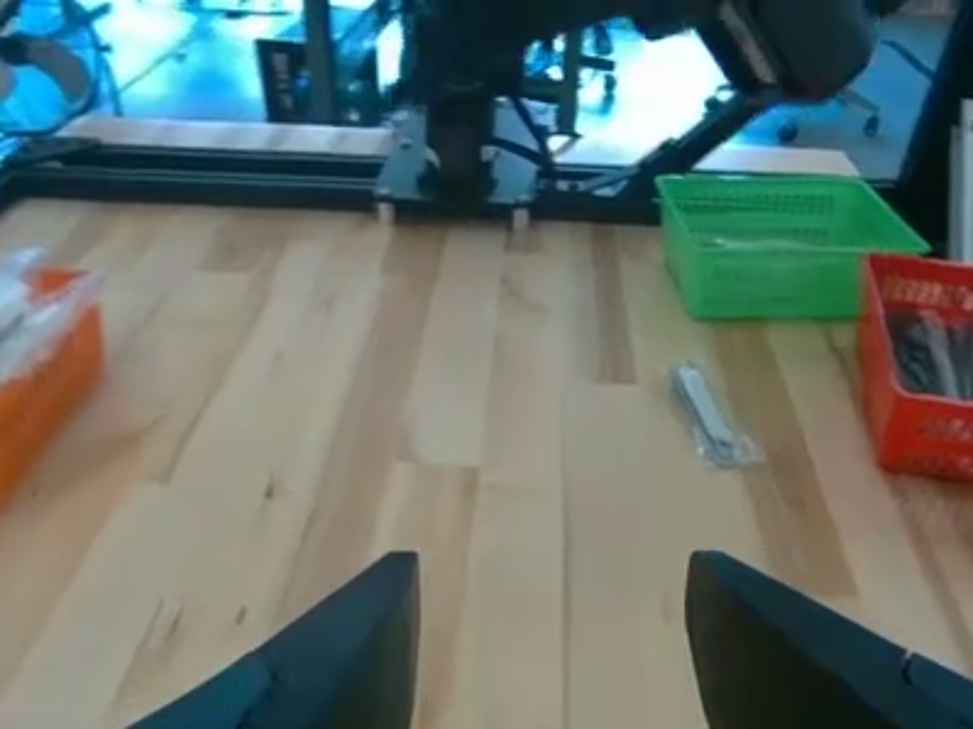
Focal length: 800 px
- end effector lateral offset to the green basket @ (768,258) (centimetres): right by 16
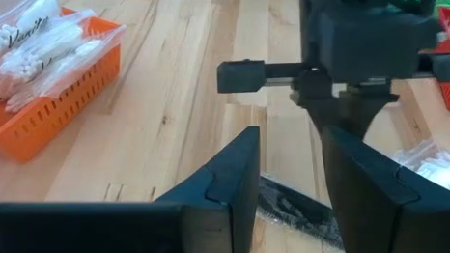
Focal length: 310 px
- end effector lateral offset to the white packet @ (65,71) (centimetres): left by 19
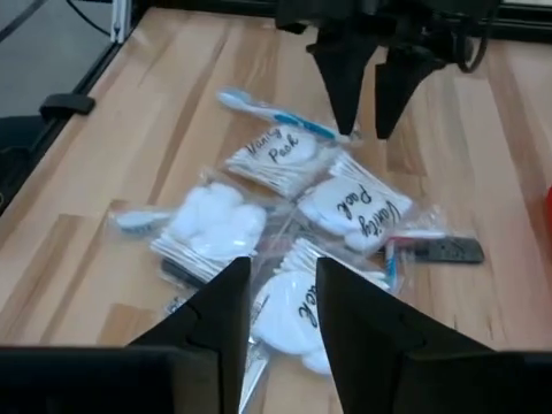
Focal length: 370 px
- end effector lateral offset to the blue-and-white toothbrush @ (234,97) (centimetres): left by 3
